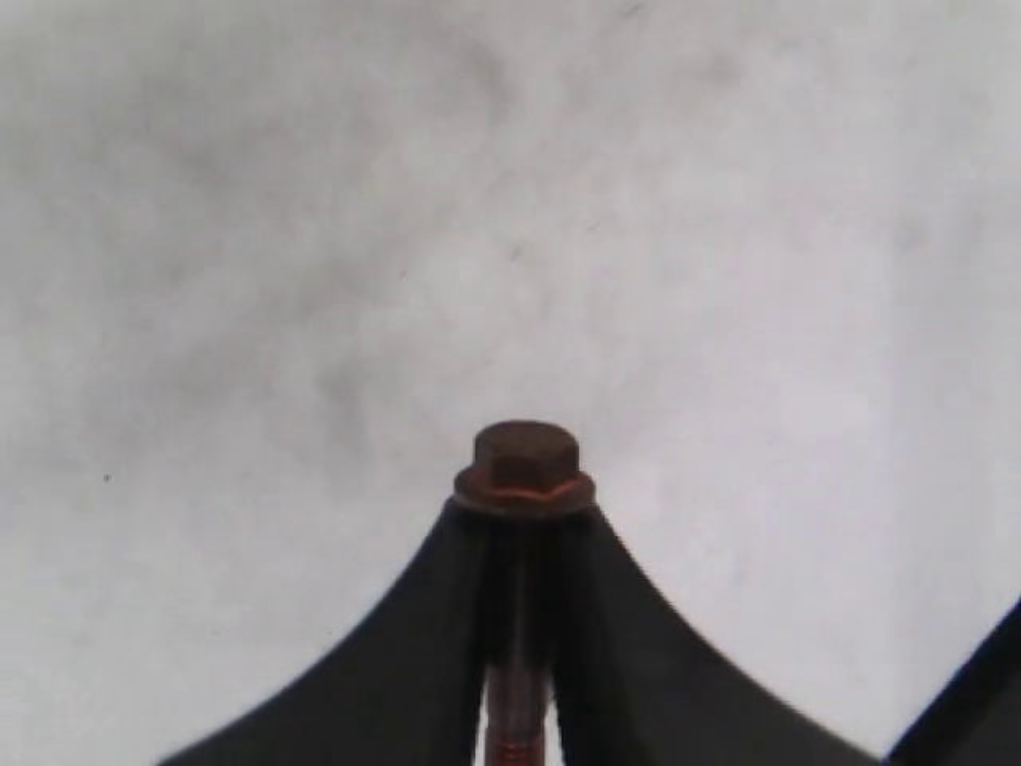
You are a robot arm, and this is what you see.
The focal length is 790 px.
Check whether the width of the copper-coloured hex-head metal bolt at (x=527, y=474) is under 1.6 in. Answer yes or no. yes
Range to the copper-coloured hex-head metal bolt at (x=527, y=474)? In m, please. From the lens, the copper-coloured hex-head metal bolt at (x=527, y=474) is about 0.105 m away.
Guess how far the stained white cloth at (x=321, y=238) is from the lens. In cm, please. The stained white cloth at (x=321, y=238) is at a depth of 17.1 cm.
